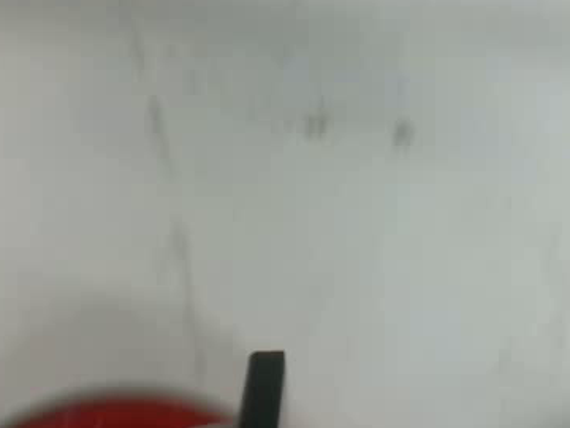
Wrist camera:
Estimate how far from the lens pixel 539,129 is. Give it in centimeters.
Pixel 539,129 sits about 36.4 cm away.

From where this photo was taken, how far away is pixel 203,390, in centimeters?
35.8 cm.

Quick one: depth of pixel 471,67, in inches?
14.7 in.

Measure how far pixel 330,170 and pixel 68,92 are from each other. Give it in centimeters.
The distance is about 11.3 cm.

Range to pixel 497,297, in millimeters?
Somewhere near 352 mm.

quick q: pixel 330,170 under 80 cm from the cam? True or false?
True.

